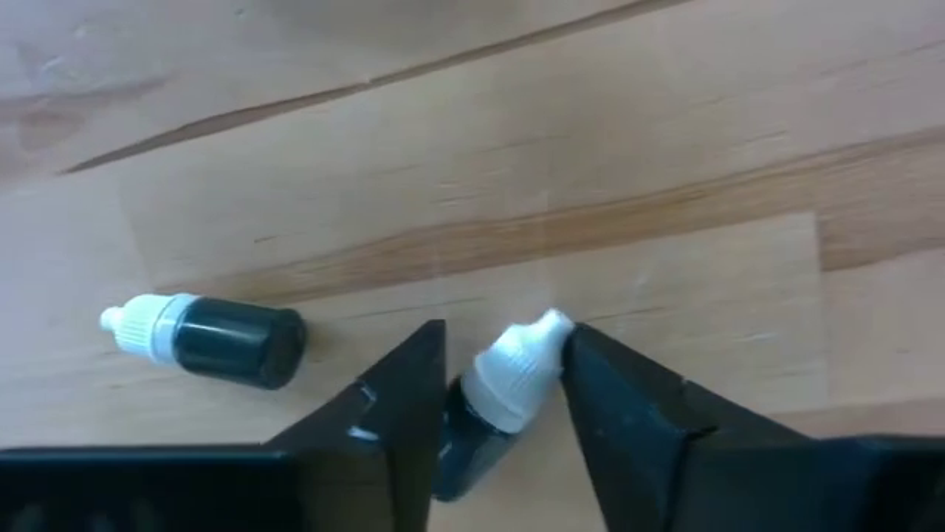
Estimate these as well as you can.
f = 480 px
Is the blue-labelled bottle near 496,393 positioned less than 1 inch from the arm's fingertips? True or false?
True
